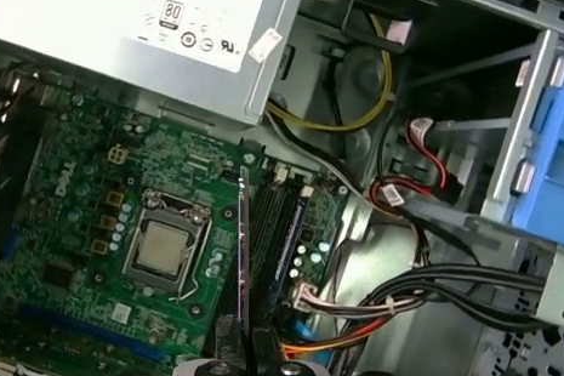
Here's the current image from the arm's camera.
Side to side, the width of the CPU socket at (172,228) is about 0.049 meters.
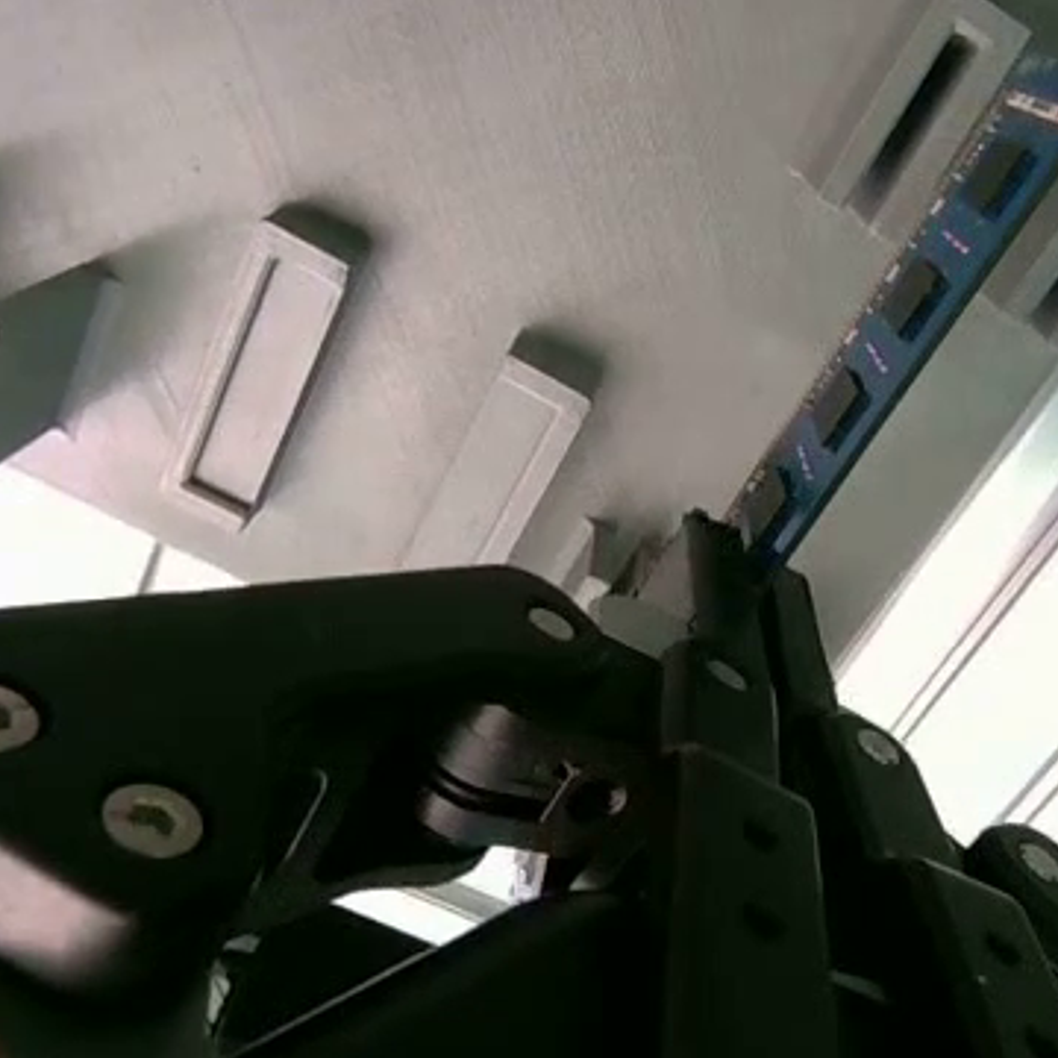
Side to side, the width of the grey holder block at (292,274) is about 0.018 meters.
